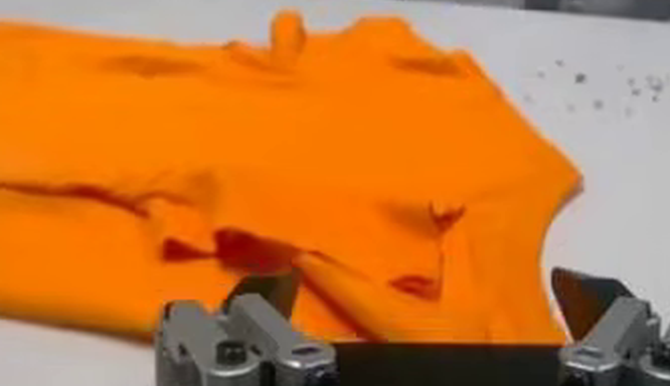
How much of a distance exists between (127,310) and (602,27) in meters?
0.47

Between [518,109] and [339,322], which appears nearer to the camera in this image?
[339,322]

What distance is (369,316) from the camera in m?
0.27

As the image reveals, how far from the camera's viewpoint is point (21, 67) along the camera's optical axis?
500 mm

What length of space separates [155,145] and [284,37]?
15.6cm

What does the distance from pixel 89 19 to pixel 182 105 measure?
0.681 ft

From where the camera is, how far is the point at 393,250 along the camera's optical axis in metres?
0.31

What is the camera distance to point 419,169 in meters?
0.37

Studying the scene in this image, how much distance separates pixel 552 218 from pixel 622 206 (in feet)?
0.14

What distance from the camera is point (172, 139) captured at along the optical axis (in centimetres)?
40.7

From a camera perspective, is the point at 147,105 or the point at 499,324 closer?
the point at 499,324

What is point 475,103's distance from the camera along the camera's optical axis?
43.7cm

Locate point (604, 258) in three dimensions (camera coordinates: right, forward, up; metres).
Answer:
(0.129, 0.309, -0.031)

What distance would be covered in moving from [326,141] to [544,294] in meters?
0.17

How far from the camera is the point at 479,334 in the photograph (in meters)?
0.27

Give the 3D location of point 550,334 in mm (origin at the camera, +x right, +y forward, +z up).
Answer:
(89, 271, -58)

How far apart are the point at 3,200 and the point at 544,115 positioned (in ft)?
1.06

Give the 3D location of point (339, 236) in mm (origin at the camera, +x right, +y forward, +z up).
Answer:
(3, 323, -20)

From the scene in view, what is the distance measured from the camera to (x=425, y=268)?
303 millimetres

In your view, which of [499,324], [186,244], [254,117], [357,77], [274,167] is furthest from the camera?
[357,77]

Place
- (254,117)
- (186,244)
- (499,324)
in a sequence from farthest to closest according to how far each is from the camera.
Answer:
(254,117)
(186,244)
(499,324)

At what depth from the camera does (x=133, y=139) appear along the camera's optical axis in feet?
1.34

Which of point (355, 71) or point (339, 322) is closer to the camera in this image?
point (339, 322)
